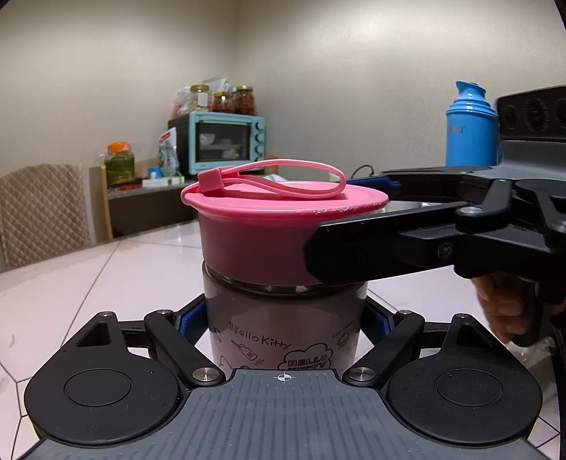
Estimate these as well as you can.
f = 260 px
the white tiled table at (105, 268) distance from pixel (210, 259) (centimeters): 35.6
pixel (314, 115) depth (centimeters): 115.3
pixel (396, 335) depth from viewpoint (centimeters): 8.0
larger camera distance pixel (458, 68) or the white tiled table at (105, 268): pixel (458, 68)
